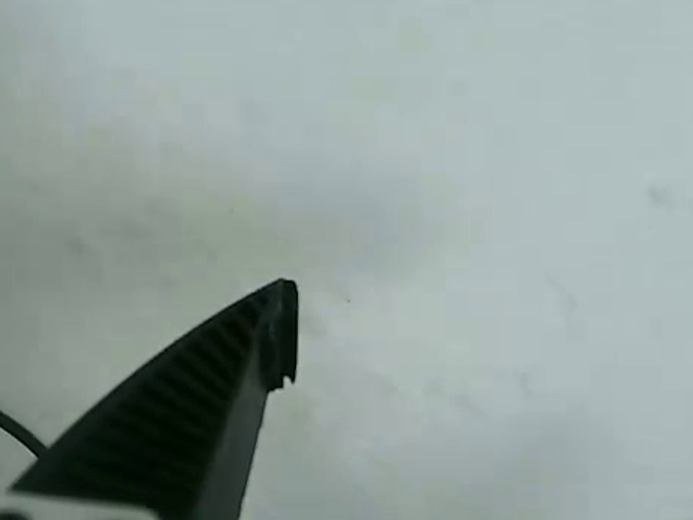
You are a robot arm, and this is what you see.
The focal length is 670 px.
- lens-to-point at column 83, row 147 distance: 21 cm
- lens-to-point at column 334, row 303 distance: 22 cm
- lens-to-point at column 517, row 135 distance: 19 cm
- lens-to-point at column 201, row 283 distance: 22 cm
- lens-to-point at column 439, row 87 distance: 19 cm
